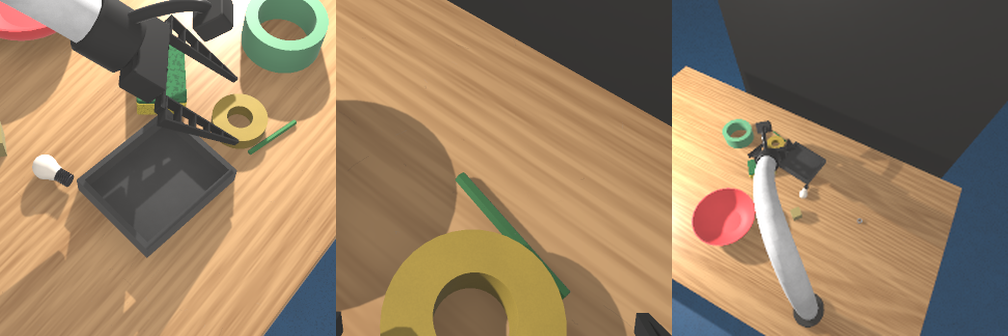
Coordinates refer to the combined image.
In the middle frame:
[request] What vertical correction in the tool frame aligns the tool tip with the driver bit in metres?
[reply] up 0.006 m
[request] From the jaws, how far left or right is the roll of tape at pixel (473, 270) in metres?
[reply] left 0.006 m
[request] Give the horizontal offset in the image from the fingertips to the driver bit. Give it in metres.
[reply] right 0.006 m
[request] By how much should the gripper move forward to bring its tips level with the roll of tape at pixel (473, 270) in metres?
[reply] ~0.029 m
